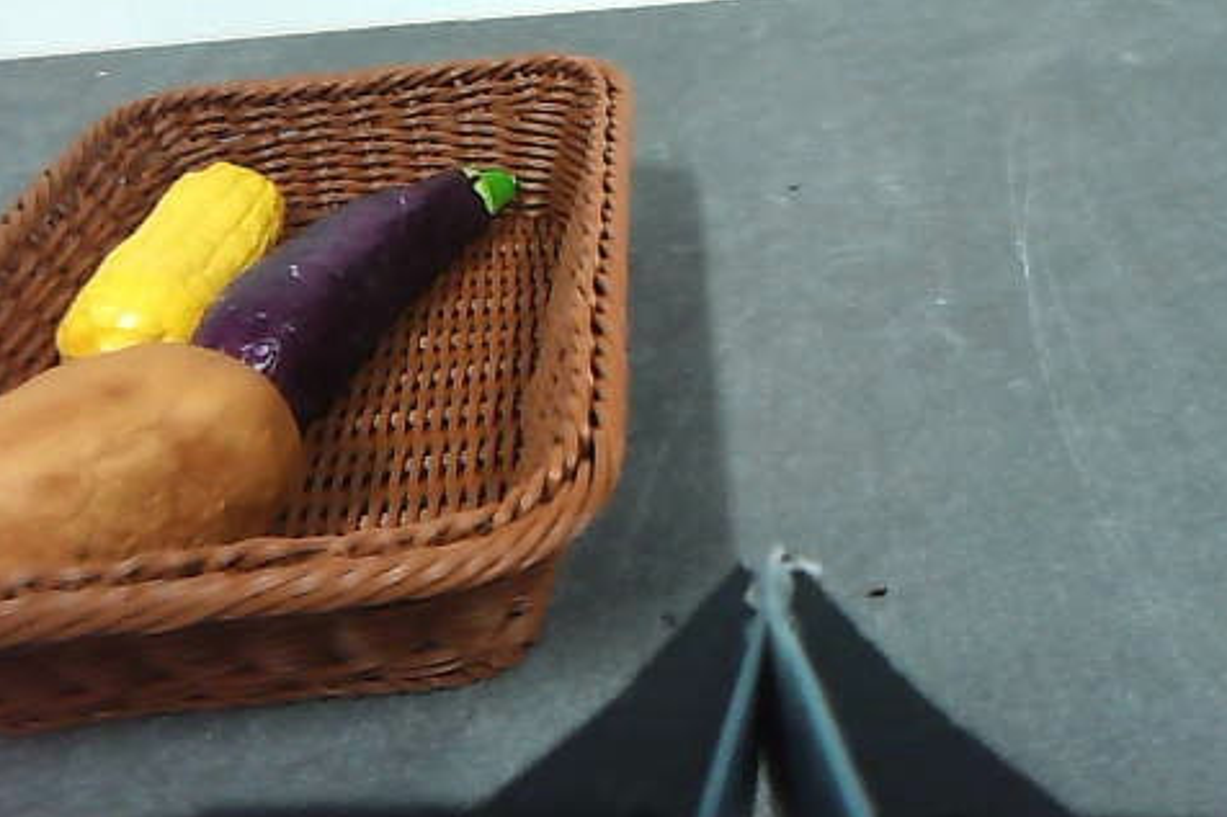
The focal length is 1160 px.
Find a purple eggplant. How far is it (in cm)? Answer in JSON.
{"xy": [305, 315], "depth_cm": 32.4}
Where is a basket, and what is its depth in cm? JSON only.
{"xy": [465, 457], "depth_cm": 32.9}
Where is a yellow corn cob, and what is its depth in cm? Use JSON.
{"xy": [150, 292], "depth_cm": 33.1}
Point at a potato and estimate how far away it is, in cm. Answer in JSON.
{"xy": [127, 452], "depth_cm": 25.3}
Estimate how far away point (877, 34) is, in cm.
64.4
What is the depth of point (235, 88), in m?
0.43
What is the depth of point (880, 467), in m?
0.33
